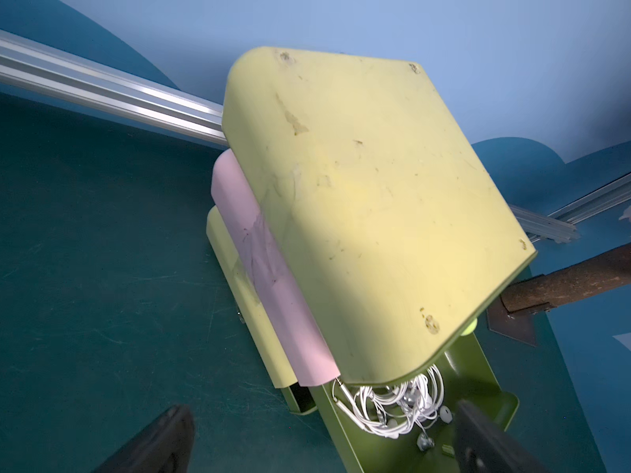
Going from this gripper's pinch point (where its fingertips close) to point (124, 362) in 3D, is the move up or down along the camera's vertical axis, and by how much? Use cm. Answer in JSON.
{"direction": "down", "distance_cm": 5.9}

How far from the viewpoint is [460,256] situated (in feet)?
0.54

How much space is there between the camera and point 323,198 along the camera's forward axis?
0.14m

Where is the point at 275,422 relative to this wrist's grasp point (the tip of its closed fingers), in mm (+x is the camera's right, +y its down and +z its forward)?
(-47, 135, 190)

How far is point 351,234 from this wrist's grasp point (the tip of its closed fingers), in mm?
73

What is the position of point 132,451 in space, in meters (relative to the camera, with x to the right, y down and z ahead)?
(-0.048, 0.052, 0.068)

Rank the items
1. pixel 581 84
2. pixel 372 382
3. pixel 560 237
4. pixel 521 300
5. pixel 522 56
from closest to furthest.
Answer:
pixel 372 382
pixel 522 56
pixel 581 84
pixel 521 300
pixel 560 237

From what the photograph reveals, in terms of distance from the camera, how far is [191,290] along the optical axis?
305mm

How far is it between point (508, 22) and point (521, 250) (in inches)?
10.17

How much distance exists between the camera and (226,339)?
298mm

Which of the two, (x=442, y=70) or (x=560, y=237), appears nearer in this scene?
(x=442, y=70)

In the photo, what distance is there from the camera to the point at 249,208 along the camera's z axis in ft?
0.68

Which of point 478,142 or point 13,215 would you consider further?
point 478,142

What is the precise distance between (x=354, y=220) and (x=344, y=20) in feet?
0.82

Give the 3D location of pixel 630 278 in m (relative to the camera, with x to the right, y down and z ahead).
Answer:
(0.470, 0.058, 0.372)

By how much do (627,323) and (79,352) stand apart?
897 millimetres

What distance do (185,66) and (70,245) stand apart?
0.22 metres

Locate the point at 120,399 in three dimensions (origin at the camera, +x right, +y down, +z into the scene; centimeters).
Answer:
(-17.8, 14.0, 24.4)

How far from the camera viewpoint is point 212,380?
27.6cm

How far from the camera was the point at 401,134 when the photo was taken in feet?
0.62

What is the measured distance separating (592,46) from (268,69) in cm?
42.5

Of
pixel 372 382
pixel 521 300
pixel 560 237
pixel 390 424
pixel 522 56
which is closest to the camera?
pixel 372 382

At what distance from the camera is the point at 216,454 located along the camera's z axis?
253 mm

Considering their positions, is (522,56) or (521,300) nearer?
(522,56)

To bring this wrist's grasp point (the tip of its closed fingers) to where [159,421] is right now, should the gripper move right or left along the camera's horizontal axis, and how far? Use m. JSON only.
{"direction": "left", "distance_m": 0.051}

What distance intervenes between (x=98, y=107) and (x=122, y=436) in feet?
0.98

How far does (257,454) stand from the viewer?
26.5 centimetres
